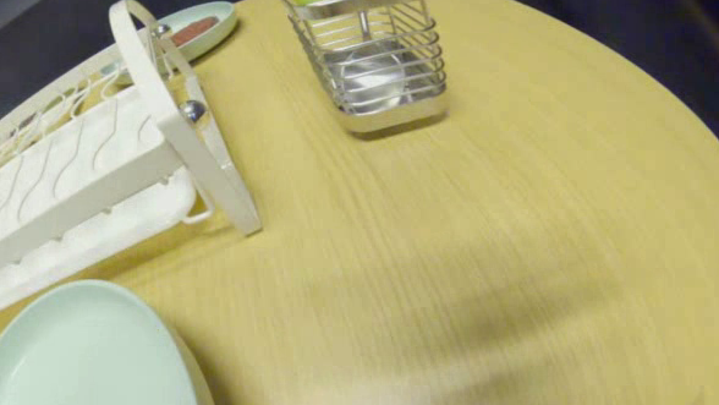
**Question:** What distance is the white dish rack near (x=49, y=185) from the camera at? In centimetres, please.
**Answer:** Roughly 29.3 cm.

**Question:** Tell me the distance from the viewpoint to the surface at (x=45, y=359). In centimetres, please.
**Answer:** Roughly 15.2 cm.

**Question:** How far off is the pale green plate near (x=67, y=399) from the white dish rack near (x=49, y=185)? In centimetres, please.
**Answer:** Roughly 26.1 cm.

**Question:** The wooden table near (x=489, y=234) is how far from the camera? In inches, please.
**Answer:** Roughly 7.7 in.

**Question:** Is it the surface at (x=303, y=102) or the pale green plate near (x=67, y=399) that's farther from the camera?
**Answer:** The surface at (x=303, y=102).

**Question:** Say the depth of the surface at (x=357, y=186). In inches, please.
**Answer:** Roughly 9.2 in.

